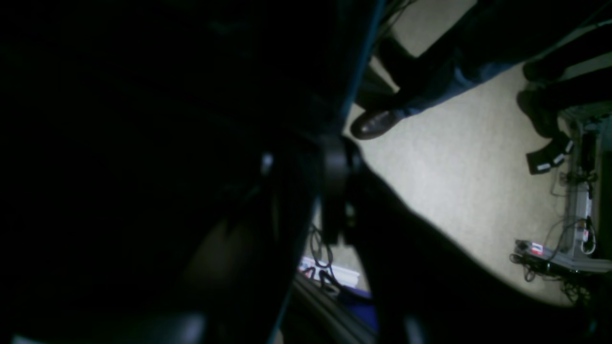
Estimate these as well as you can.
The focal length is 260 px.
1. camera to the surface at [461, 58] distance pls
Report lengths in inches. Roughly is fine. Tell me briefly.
The depth of the surface at [461, 58] is 31 in.
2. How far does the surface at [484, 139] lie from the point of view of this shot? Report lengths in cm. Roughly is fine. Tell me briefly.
The estimated depth of the surface at [484, 139] from the camera is 143 cm.
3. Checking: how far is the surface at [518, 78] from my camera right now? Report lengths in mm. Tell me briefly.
The surface at [518, 78] lies at roughly 1590 mm from the camera.
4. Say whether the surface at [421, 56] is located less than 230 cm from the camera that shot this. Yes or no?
Yes
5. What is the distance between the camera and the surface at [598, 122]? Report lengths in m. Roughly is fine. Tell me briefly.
From the lens, the surface at [598, 122] is about 1.57 m away.
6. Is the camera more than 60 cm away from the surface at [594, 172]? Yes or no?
Yes
